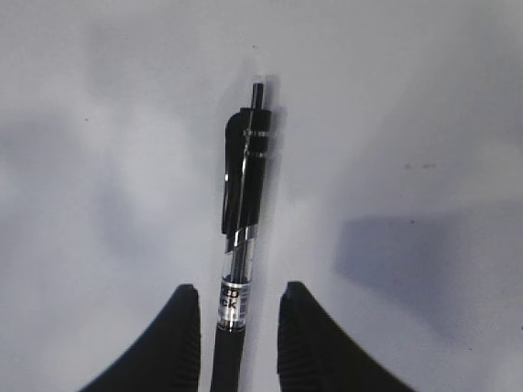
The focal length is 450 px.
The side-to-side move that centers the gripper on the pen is 0.6 cm to the right.
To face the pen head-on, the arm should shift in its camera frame up.
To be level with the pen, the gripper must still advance 5.8 cm.
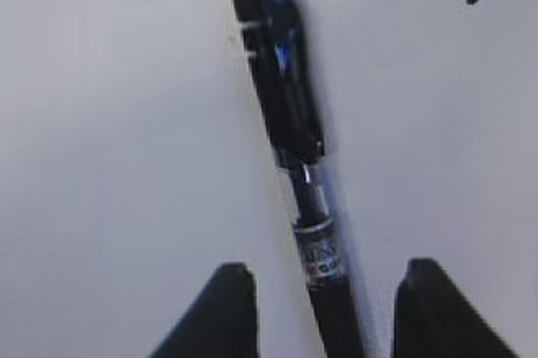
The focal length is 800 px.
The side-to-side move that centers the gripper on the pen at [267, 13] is 1.1 cm to the left.
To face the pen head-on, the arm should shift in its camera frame up.
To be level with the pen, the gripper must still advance 9.7 cm.
